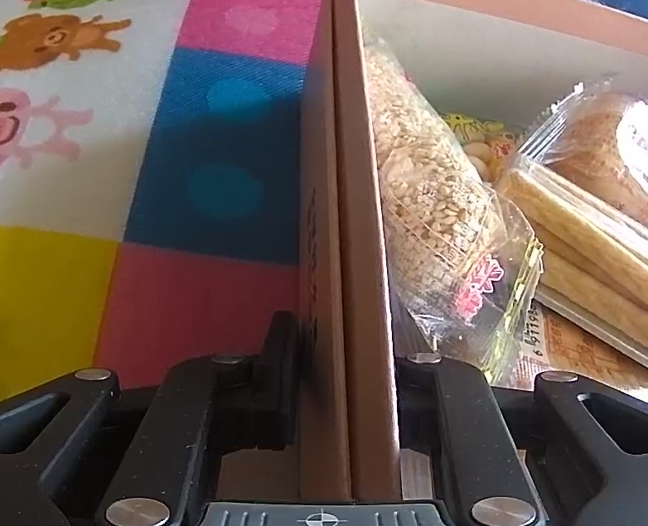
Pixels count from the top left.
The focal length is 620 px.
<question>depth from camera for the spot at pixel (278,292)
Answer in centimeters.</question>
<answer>It's 17.8 centimeters away.</answer>
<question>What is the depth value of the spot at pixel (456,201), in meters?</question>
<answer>Roughly 0.138 meters from the viewpoint.</answer>
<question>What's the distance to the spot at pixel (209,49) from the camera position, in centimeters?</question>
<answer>It's about 23.6 centimeters away.</answer>
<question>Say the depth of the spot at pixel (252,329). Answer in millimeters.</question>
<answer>It's roughly 171 millimeters from the lens.</answer>
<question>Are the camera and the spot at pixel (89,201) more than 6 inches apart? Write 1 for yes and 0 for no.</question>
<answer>1</answer>
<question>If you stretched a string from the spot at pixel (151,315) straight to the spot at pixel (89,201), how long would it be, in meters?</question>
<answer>0.046 meters</answer>
